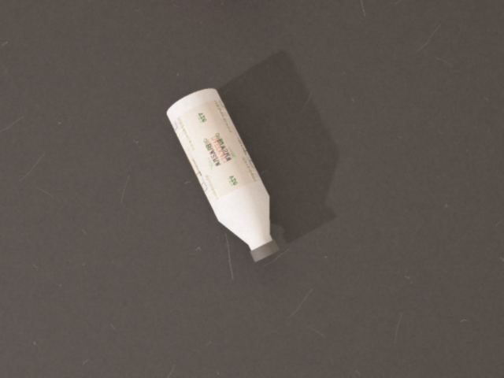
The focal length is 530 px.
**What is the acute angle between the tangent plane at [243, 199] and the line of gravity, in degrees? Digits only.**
83

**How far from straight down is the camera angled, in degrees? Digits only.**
6

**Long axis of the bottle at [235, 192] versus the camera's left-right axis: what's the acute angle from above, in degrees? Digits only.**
64

